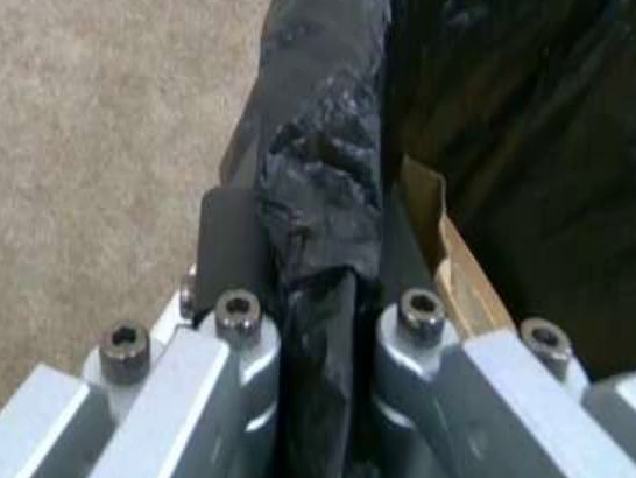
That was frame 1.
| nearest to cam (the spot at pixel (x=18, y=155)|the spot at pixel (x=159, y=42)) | the spot at pixel (x=18, y=155) |
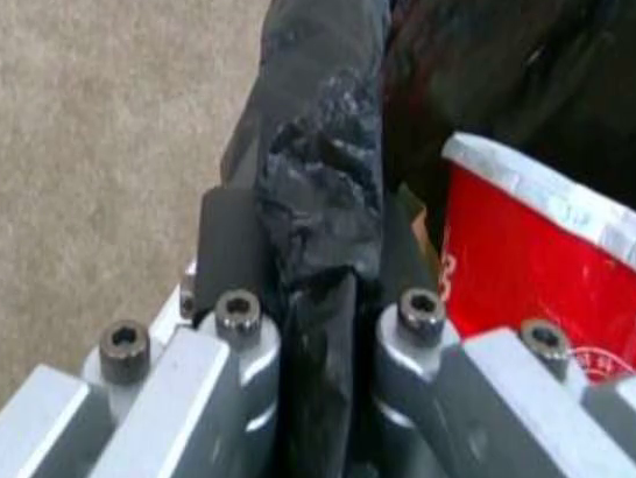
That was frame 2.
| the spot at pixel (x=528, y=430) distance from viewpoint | 0.08 metres |
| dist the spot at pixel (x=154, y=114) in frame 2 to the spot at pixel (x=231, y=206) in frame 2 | 0.54 metres |
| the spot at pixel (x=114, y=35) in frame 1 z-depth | 0.62 metres |
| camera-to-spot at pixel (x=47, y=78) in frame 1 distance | 0.56 metres |
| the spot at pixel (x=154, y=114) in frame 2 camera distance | 0.63 metres |
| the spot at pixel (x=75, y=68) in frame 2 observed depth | 0.59 metres |
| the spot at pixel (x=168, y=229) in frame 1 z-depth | 0.57 metres |
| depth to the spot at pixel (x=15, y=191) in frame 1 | 0.50 metres |
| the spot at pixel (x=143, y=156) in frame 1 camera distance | 0.58 metres |
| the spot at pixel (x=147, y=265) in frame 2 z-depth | 0.56 metres |
